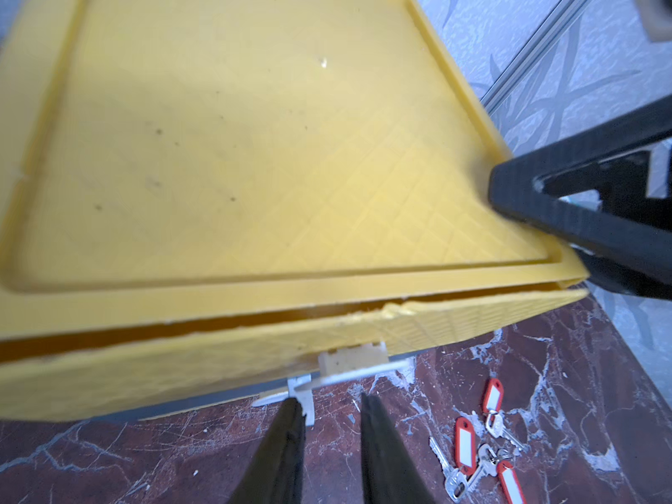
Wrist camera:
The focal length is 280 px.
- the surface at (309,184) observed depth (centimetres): 8
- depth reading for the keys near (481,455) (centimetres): 30
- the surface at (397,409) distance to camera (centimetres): 29
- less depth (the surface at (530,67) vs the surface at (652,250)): surface at (652,250)
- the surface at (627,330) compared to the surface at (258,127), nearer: surface at (258,127)
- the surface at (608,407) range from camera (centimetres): 41
